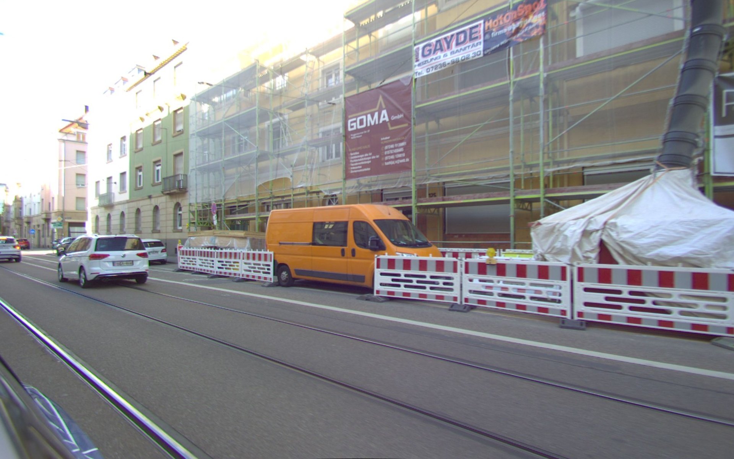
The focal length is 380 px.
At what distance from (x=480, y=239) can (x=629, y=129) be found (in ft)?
16.1

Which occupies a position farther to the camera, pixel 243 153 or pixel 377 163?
pixel 243 153

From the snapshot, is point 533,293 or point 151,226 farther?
point 151,226

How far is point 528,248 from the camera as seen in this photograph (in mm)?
11411

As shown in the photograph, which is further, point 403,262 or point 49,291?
point 49,291

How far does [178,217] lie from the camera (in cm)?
2833

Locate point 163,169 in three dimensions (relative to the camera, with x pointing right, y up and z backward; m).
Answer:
(-15.24, 4.38, -29.30)

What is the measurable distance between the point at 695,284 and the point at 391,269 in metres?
5.36

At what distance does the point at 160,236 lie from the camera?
29.3 metres

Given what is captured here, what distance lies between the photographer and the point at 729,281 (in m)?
5.38

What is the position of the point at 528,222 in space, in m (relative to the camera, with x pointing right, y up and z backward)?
(5.03, 0.16, -11.43)

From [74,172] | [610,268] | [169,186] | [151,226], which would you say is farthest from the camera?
[74,172]

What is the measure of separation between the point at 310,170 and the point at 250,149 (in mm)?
5368

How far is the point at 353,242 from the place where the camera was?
9.93 metres

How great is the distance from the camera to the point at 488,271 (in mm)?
7654

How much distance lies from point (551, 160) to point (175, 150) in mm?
26134

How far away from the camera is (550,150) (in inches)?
436

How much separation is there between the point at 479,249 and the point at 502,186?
276 centimetres

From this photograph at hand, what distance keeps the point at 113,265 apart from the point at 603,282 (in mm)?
12031

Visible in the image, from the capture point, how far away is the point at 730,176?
7.33m

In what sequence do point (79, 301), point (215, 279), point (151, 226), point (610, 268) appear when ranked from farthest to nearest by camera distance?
point (151, 226) → point (215, 279) → point (79, 301) → point (610, 268)

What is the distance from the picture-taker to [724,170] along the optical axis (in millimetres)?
7262

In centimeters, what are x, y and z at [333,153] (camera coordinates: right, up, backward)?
(-104, 275, -1450)
